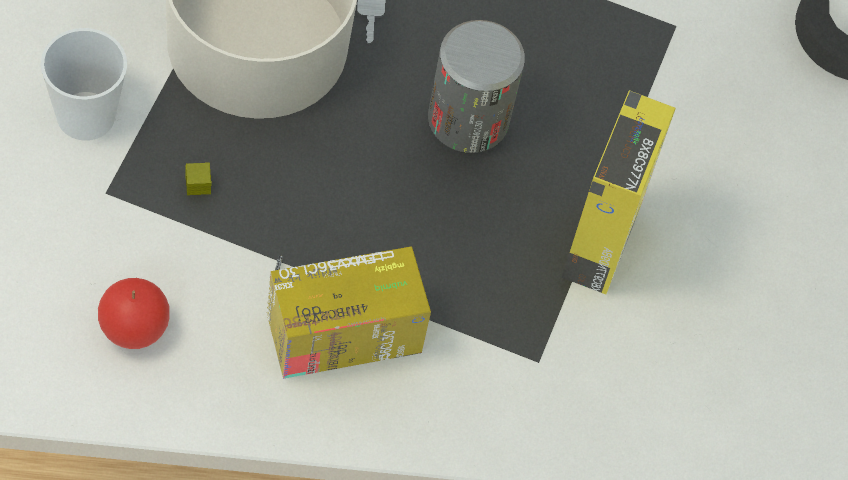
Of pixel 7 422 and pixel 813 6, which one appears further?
pixel 813 6

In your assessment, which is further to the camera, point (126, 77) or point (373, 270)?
point (126, 77)

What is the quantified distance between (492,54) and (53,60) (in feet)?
1.250

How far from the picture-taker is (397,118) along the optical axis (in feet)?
7.080

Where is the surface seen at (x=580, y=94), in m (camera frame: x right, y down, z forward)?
(0.144, -0.133, 2.191)

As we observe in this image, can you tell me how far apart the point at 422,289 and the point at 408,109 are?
0.786 ft

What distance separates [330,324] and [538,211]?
0.854 ft

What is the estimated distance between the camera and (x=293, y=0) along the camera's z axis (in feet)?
7.236

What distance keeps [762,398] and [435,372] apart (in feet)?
0.929

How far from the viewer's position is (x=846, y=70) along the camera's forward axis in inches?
87.20

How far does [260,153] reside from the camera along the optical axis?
2125 millimetres

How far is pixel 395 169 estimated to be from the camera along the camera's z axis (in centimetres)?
213.1

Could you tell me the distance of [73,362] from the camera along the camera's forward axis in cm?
200.5

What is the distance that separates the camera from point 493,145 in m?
2.145

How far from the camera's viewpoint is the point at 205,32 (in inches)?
85.74

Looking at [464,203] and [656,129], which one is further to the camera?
[464,203]

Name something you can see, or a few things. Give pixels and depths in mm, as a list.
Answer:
- block (198, 178): 2081 mm
- cup (84, 81): 2122 mm

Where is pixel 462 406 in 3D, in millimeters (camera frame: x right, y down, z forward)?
(33, 141, 2022)
